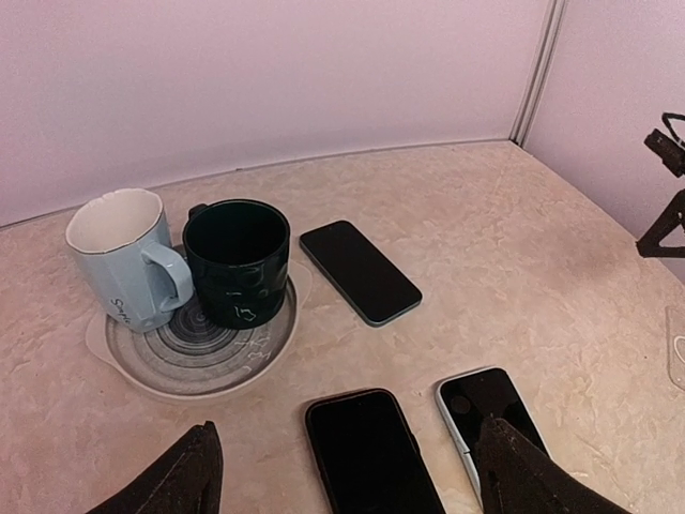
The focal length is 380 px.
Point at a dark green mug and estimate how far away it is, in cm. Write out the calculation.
Pixel: (237, 240)
Edges: (236, 199), (236, 329)
Size in pixels = 329 - 199 = 130 px
True size: about 11.6 cm
Depth = focal length * true size / size in pixels = 380 * 11.6 / 130 = 33.9 cm
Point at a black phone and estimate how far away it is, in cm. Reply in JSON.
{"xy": [474, 395], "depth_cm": 30.1}
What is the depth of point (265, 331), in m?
0.33
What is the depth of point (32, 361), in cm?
27.4
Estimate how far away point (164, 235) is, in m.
0.27
